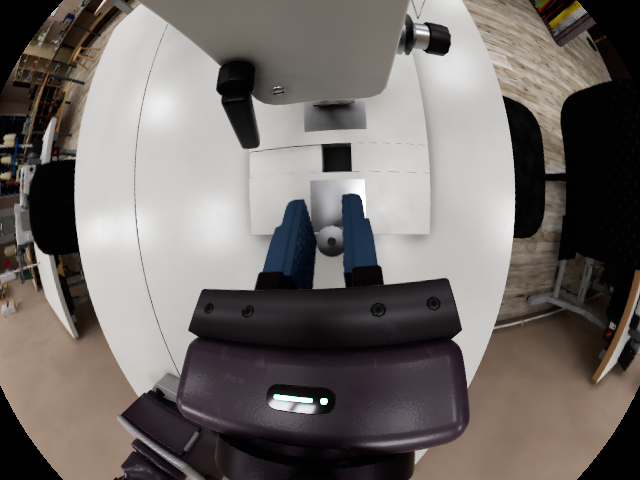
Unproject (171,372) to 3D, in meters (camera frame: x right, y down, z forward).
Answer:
(-0.328, 0.293, 0.322)

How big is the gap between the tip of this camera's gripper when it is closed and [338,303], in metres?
0.074

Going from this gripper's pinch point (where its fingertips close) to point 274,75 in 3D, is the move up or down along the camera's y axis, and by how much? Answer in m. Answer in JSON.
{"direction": "up", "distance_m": 0.060}

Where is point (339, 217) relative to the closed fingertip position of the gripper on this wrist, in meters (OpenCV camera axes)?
(0.013, -0.009, 0.067)

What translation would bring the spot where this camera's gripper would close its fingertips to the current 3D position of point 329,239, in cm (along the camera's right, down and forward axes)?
(0.1, 1.2, 1.1)

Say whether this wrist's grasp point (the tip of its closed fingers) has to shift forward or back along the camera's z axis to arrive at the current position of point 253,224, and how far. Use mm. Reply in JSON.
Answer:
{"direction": "forward", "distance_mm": 81}

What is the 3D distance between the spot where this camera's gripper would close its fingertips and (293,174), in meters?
0.089

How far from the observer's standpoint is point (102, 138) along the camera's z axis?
252mm

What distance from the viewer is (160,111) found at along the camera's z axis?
220mm

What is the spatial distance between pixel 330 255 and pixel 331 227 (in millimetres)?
19

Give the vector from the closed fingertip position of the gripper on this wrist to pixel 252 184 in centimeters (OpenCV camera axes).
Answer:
(-7.4, -4.5, 7.3)

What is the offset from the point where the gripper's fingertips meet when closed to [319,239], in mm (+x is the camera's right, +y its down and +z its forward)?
(-5, 12, 11)

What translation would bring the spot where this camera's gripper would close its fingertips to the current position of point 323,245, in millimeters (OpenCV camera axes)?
(-3, 16, 11)

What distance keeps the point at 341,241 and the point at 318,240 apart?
0.051 feet

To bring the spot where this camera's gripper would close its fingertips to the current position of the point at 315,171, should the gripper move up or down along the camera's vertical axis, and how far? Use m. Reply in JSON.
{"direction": "up", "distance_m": 0.053}

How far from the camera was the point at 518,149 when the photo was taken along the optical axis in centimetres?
38.1

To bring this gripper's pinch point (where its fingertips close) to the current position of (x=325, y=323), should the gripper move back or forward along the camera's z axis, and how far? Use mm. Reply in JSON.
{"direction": "back", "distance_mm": 71}

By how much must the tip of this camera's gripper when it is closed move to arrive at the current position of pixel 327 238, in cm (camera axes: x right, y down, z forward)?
(0.0, 1.1, 1.0)

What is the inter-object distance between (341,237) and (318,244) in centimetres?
1.6

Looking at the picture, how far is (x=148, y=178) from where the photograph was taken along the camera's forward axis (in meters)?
0.242
